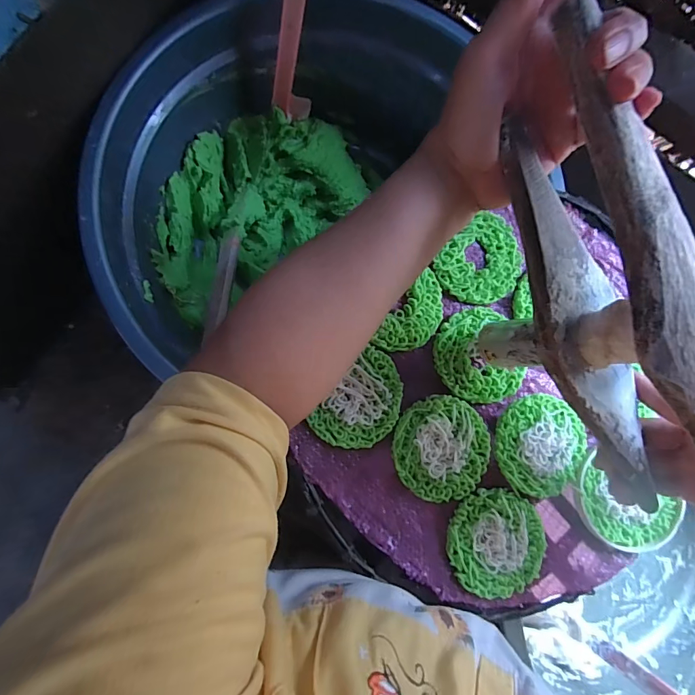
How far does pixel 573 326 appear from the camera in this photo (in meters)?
0.235

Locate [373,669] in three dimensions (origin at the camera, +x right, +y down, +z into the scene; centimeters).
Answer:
(1.3, 16.5, 20.3)

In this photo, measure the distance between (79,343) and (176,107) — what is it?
0.969 feet

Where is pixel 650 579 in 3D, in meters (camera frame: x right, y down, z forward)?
(0.390, 0.299, 0.510)

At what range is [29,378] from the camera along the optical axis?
1.481 feet

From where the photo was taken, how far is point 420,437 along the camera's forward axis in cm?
31.0

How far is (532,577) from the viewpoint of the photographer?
0.311 m

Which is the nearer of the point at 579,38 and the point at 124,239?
the point at 579,38

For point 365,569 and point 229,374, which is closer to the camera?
point 229,374

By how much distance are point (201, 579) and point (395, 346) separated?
0.720ft

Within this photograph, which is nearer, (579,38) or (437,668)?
(579,38)

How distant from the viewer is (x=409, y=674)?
0.216 m

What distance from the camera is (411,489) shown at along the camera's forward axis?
309 millimetres

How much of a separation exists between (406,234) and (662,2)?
48.3cm

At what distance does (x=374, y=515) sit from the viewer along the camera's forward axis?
1.001ft

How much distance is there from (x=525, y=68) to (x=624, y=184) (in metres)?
0.087

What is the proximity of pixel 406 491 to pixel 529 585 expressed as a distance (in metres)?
0.121

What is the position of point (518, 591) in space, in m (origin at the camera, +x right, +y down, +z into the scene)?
(0.134, 0.191, 0.310)

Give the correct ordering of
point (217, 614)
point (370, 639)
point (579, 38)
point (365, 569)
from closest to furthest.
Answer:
point (217, 614)
point (579, 38)
point (370, 639)
point (365, 569)

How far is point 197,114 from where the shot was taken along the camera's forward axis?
40.9 centimetres

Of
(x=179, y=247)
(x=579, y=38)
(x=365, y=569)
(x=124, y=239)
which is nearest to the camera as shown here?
(x=579, y=38)

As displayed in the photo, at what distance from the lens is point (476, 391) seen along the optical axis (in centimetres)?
32.5

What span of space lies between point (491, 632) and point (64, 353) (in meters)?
0.519
